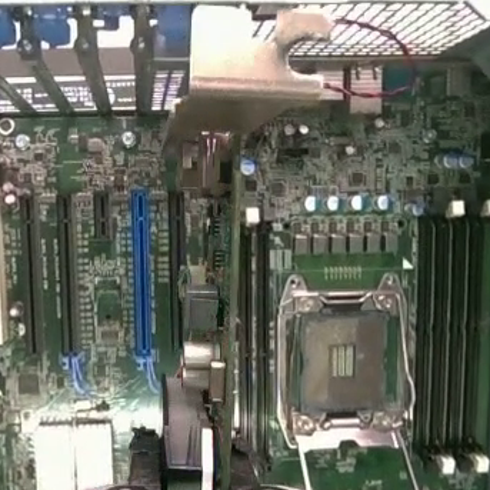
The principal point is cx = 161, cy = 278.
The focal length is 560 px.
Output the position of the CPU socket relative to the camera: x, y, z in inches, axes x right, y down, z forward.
4.1, 1.8, 12.9
